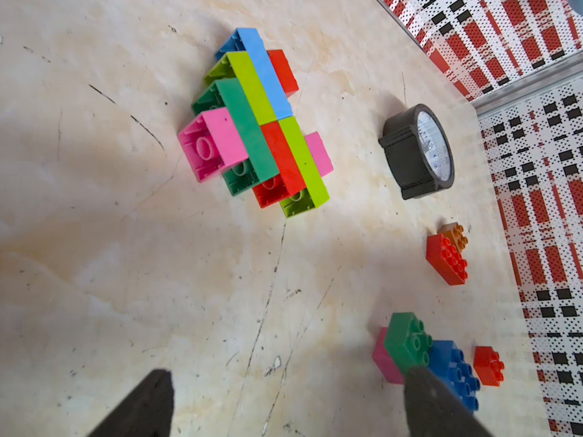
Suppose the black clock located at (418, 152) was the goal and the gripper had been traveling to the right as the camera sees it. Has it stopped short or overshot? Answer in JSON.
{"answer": "stopped short"}
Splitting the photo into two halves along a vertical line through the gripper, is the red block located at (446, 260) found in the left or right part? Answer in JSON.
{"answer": "right"}
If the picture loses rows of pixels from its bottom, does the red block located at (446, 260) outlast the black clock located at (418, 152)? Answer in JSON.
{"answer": "no"}
